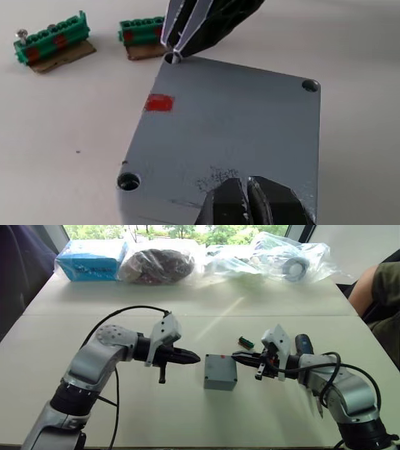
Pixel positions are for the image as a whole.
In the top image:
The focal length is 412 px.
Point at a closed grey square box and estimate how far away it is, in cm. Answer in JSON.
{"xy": [224, 145], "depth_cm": 15.7}
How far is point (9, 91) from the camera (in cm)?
24.0
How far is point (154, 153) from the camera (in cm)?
15.2
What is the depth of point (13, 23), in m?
0.274
